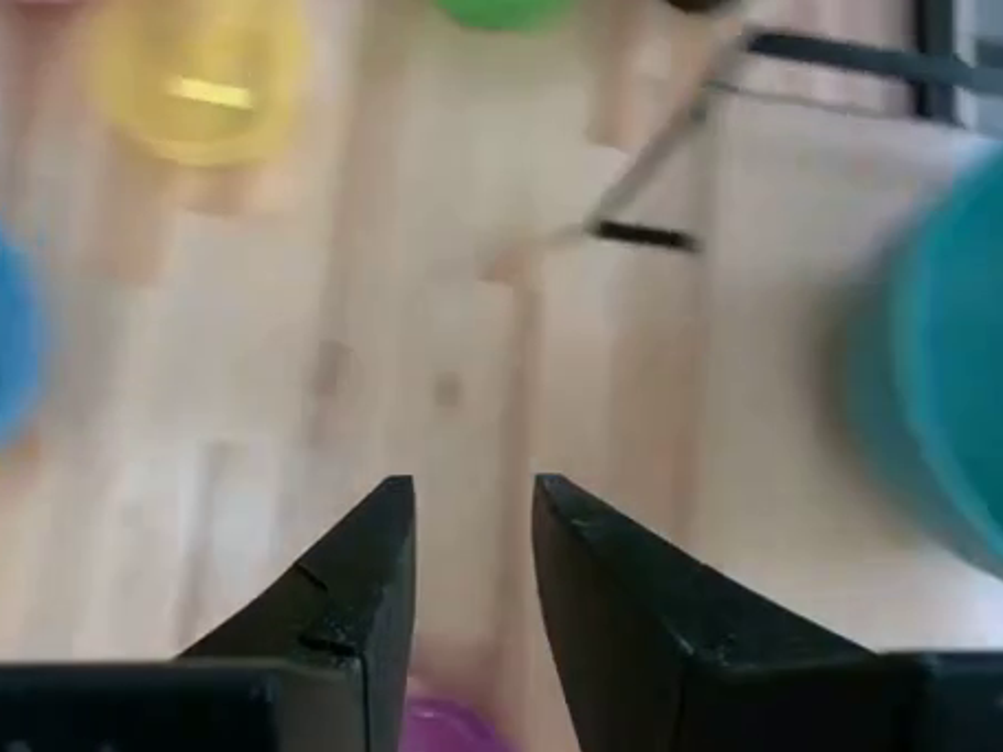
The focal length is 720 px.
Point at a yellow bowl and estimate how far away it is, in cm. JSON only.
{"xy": [196, 84], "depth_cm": 42.6}
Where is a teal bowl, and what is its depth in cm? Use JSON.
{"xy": [988, 326], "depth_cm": 26.8}
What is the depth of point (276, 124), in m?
0.425
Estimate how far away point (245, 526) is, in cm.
38.7
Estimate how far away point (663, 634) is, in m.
0.066
